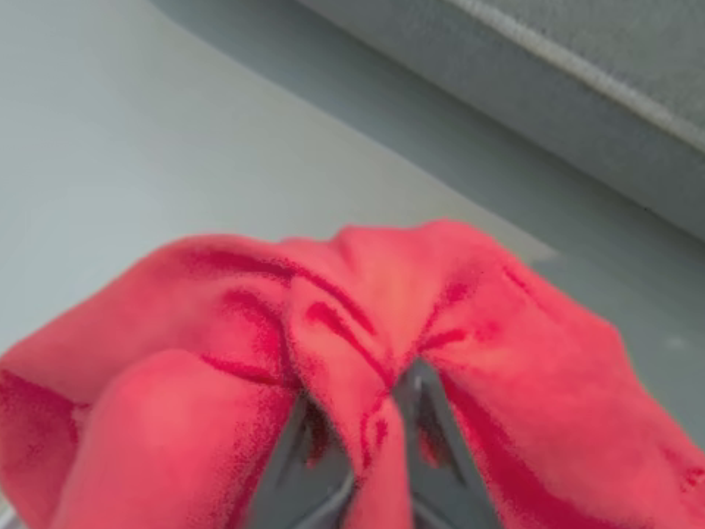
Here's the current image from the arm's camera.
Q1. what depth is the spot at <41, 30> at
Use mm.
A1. 413 mm

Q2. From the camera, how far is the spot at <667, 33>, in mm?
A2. 274 mm

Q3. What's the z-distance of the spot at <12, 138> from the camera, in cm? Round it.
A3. 37 cm

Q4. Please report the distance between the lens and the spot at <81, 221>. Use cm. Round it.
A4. 36 cm

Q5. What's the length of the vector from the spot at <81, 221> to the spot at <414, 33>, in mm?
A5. 186 mm

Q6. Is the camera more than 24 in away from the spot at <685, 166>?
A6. no

